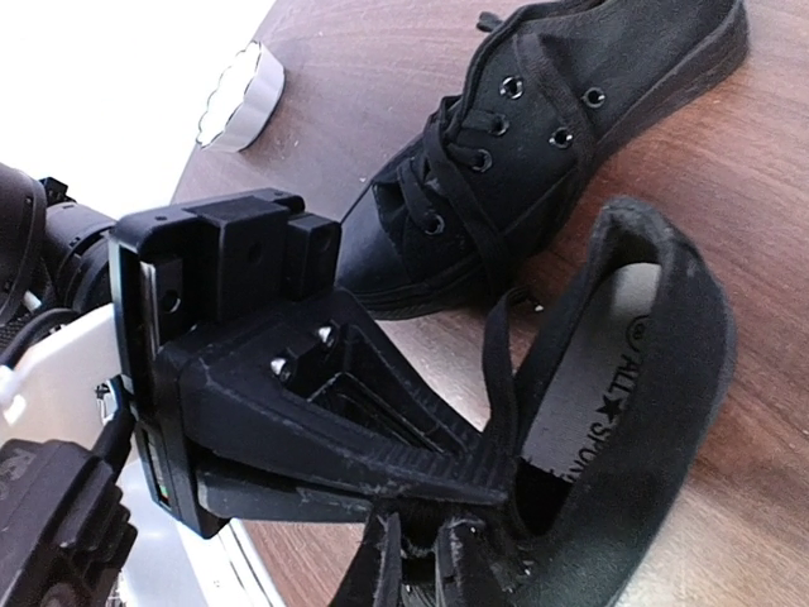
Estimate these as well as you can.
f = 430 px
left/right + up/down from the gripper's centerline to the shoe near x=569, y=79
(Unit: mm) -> right: 54 millimeters; up: 106 millimeters
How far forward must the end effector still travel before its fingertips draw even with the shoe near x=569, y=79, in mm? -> 88 millimeters
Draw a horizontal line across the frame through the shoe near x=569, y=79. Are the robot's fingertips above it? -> no
